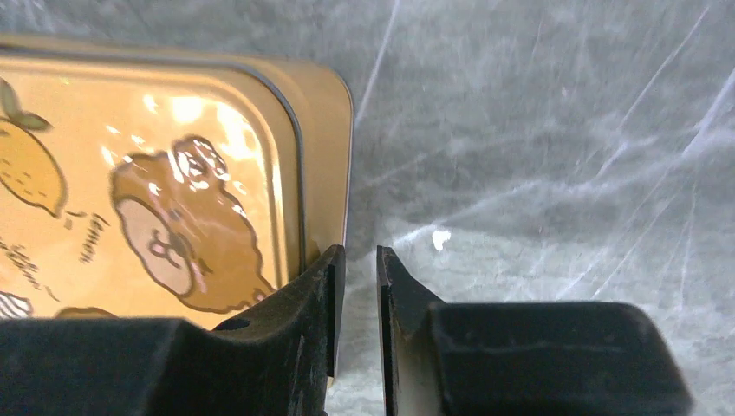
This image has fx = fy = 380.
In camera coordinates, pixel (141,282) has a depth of 12.8 cm.
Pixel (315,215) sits 13.0 cm from the camera.
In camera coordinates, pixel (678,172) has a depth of 13.9 cm.
